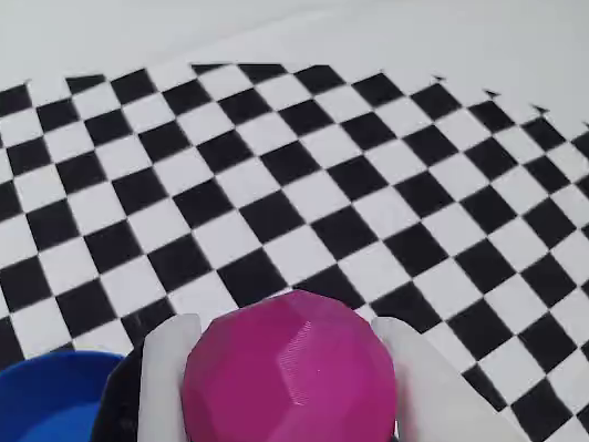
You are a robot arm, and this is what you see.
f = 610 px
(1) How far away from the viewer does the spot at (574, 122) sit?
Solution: 0.280 m
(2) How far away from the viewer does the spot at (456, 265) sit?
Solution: 0.227 m
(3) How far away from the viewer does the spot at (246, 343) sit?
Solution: 0.083 m
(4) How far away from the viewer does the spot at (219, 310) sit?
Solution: 0.212 m
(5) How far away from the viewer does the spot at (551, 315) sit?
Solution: 0.215 m
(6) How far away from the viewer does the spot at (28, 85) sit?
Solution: 0.274 m
